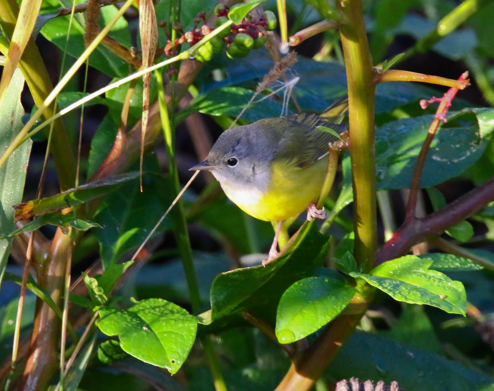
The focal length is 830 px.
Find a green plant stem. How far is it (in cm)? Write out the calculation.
Pixel: (178, 207)
Edge pixels: (157, 70), (196, 311)
Apparent size = sqrt((196 - 157)^2 + (311 - 70)^2) = 244 px
Real size ≈ 11.2 cm
Depth = focal length * real size / apparent size = 830 * 11.2 / 244 = 38.1 cm
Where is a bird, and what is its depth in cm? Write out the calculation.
Pixel: (276, 164)
Edge pixels: (225, 194), (347, 105)
Apparent size = sqrt((347 - 225)^2 + (194 - 105)^2) = 151 px
Real size ≈ 8.2 cm
Depth = focal length * real size / apparent size = 830 * 8.2 / 151 = 45.1 cm
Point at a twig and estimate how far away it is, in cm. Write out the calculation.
Pixel: (427, 145)
Edge pixels: (405, 220), (464, 72)
Apparent size = sqrt((464 - 405)^2 + (220 - 72)^2) = 159 px
Real size ≈ 6.5 cm
Depth = focal length * real size / apparent size = 830 * 6.5 / 159 = 33.9 cm
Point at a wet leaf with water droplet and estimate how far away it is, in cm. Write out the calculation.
Pixel: (417, 284)
Edge pixels: (350, 273), (465, 299)
Apparent size = sqrt((465 - 350)^2 + (299 - 273)^2) = 118 px
Real size ≈ 4.5 cm
Depth = focal length * real size / apparent size = 830 * 4.5 / 118 = 31.7 cm
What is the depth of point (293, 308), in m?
0.324
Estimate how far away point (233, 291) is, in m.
0.346
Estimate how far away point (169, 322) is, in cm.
33.7
